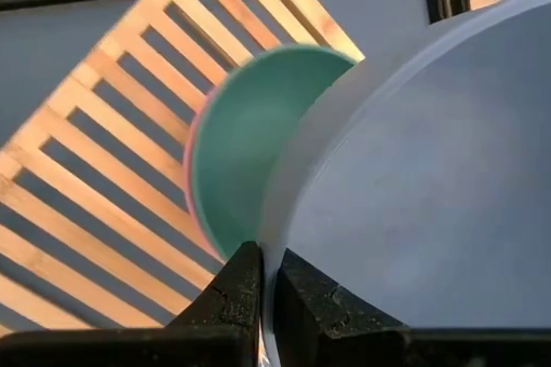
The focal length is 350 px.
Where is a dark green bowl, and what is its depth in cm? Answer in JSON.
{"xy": [244, 189], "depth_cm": 22.3}
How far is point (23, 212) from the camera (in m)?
0.228
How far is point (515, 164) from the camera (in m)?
0.134
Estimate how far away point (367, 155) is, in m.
0.121
